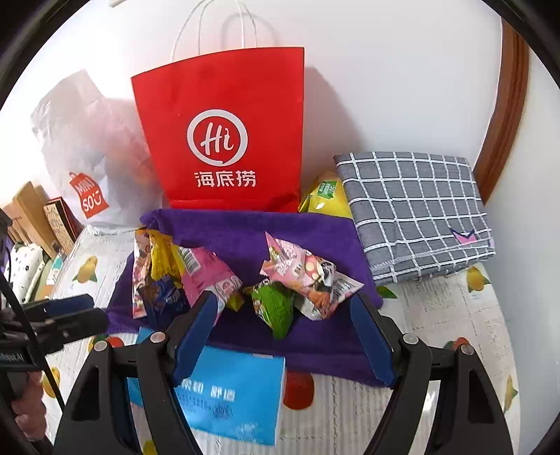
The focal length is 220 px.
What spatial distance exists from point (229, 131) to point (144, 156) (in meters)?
0.19

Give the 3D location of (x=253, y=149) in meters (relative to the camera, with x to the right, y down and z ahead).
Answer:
(-0.040, -0.116, 0.263)

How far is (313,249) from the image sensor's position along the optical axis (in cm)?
31.5

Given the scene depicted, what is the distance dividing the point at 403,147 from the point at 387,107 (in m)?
0.09

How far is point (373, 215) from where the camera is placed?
29.9 centimetres

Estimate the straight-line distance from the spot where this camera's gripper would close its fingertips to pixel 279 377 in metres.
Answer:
0.09

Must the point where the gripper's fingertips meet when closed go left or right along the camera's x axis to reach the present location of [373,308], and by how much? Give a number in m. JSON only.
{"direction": "right", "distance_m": 0.042}

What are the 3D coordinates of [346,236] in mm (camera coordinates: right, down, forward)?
(88, -2, 302)

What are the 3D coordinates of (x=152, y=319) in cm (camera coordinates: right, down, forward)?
(-15.5, 9.5, 20.6)

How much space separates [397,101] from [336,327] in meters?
0.39

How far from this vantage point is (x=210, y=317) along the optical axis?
0.334ft

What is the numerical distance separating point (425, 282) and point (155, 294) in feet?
1.25

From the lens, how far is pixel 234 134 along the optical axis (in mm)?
245

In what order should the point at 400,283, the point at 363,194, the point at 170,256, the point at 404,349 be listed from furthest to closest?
1. the point at 363,194
2. the point at 400,283
3. the point at 170,256
4. the point at 404,349

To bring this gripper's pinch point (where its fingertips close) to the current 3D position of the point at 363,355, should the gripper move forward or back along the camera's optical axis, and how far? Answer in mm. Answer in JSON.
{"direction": "forward", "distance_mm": 56}

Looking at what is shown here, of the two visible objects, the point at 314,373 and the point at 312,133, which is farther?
the point at 312,133

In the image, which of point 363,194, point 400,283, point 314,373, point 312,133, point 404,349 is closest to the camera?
point 404,349

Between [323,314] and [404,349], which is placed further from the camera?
[323,314]

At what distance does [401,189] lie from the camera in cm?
33.1

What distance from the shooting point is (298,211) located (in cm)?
34.8

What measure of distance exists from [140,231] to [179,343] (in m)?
0.37

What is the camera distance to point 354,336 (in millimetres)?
208

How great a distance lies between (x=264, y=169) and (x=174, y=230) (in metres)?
0.19

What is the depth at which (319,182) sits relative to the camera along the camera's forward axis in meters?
0.36

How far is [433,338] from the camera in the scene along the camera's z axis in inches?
8.61

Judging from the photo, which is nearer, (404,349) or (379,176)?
(404,349)

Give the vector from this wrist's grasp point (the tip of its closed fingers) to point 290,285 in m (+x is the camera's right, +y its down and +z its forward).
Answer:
(0.004, 0.010, 0.080)
